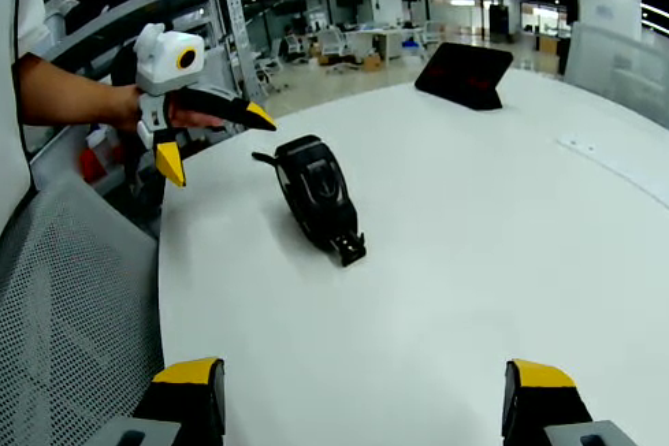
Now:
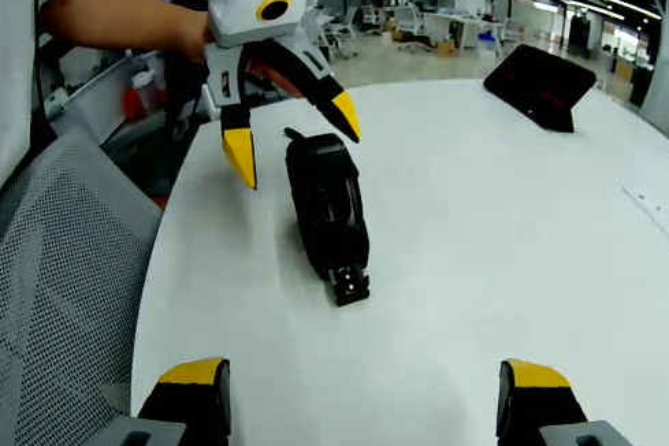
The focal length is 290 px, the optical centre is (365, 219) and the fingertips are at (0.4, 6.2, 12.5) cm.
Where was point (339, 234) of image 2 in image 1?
[333, 206]
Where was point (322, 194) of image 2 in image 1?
[316, 176]
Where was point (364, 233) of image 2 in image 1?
[351, 205]
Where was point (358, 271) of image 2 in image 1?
[353, 235]
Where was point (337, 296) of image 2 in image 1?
[341, 256]
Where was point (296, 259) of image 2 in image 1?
[295, 243]
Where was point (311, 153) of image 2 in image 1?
[296, 151]
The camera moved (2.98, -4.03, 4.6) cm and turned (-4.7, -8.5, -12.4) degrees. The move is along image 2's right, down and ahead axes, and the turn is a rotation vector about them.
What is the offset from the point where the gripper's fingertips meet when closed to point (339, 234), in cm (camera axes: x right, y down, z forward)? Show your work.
Same point in image 1: (333, 206)
Lens distortion: small
Corrected for the turn = (333, 206) rotated by (4.7, 8.5, 12.4) degrees = (382, 180)
Shift in y = 180 - 234 = -54 px
Pixels from centre = 180 - 219 = -39 px
Depth = (focal length · move down - pixels from centre · move ahead) / shift = (290 · (-4.03) - (-39) · 4.6) / (-54) = (-1168.7 - (-179.4)) / (-54) = -989.3 / (-54) = 18.3 cm
Right of the camera = (x - centre x) · depth / focal length = (339 - 365) · 18.3 / 290 = -1.6 cm
Down from the camera = (y - centre y) · depth / focal length = (234 - 219) · 18.3 / 290 = 0.9 cm
Offset = (right, down, depth) - fingertips = (-1.6, 0.9, 18.3) - (0.4, 6.2, 12.5) = (-2.0, -5.3, 5.8) cm
Between the fingers? no
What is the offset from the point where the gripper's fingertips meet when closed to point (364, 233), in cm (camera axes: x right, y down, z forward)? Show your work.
Same point in image 1: (351, 205)
Lens distortion: small
Corrected for the turn = (351, 205) rotated by (4.7, 8.5, 12.4) degrees = (400, 183)
Shift in y = 183 - 233 = -50 px
Pixels from centre = 183 - 219 = -36 px
Depth = (focal length · move down - pixels from centre · move ahead) / shift = (290 · (-4.03) - (-36) · 4.6) / (-50) = (-1168.7 - (-165.6)) / (-50) = -1003.1 / (-50) = 20.1 cm
Right of the camera = (x - centre x) · depth / focal length = (364 - 365) · 20.1 / 290 = -0.1 cm
Down from the camera = (y - centre y) · depth / focal length = (233 - 219) · 20.1 / 290 = 1.0 cm
Offset = (right, down, depth) - fingertips = (-0.1, 1.0, 20.1) - (0.4, 6.2, 12.5) = (-0.5, -5.2, 7.6) cm
Between the fingers? no
